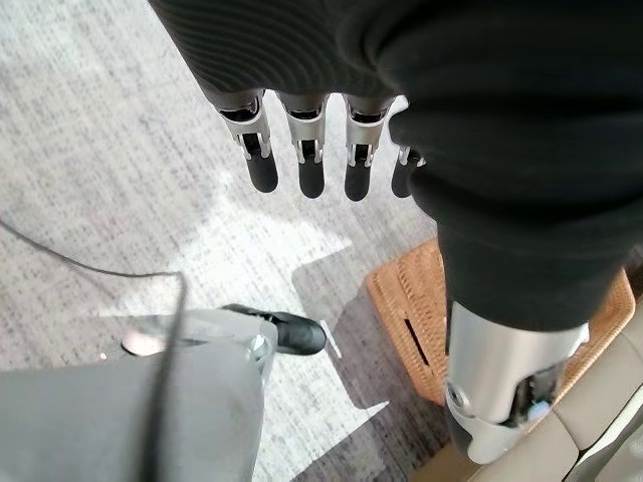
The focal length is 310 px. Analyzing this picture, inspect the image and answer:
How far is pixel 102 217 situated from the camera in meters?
0.511

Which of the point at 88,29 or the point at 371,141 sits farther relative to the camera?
the point at 88,29

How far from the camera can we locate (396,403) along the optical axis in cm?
60.5

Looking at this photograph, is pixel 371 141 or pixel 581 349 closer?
pixel 371 141

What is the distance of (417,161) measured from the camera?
0.145m

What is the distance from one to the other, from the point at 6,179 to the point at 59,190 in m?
0.074

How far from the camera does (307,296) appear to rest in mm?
588

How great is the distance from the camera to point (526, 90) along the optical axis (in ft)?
0.148

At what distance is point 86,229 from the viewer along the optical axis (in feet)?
1.646

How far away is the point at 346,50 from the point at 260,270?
525 millimetres

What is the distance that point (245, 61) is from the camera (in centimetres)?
8.1

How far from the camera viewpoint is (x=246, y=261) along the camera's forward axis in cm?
56.6

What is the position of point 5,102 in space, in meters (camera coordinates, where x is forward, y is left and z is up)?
(0.495, 0.519, 0.247)

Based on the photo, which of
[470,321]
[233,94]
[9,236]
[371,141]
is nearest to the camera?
[470,321]

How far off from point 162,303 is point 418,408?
1.675 feet

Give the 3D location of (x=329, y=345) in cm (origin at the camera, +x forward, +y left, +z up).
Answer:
(58.4, 0.0, -16.6)

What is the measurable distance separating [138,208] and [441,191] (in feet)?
1.916

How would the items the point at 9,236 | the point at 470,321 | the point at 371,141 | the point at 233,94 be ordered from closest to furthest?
the point at 470,321 → the point at 233,94 → the point at 371,141 → the point at 9,236

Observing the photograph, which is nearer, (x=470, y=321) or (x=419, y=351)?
(x=470, y=321)

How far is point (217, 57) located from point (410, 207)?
25.40 inches

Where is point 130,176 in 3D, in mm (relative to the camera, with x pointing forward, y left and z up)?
(534, 338, 138)

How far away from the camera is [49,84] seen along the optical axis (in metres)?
0.518

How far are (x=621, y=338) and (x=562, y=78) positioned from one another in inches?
26.24
